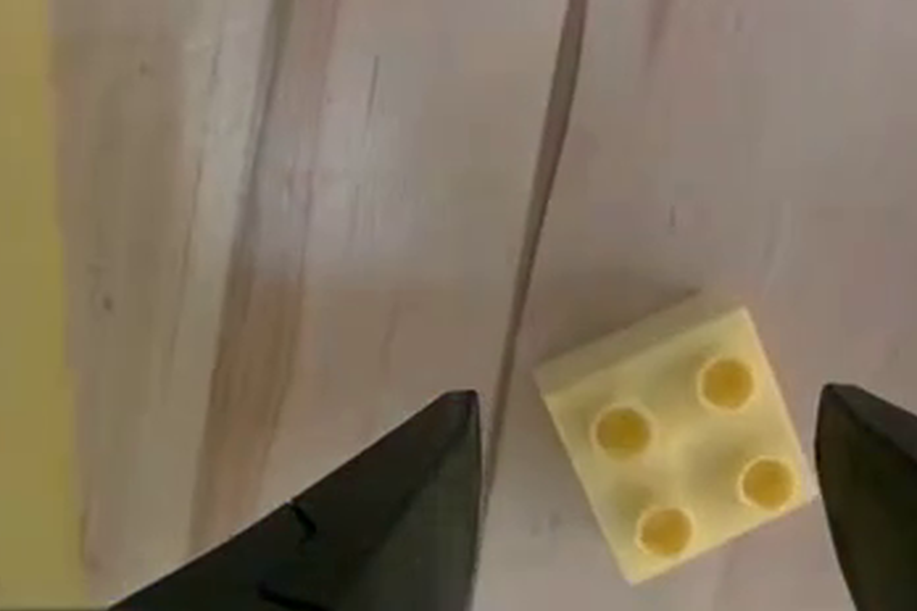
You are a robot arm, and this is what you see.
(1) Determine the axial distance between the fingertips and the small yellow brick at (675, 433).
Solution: 1.4 centimeters
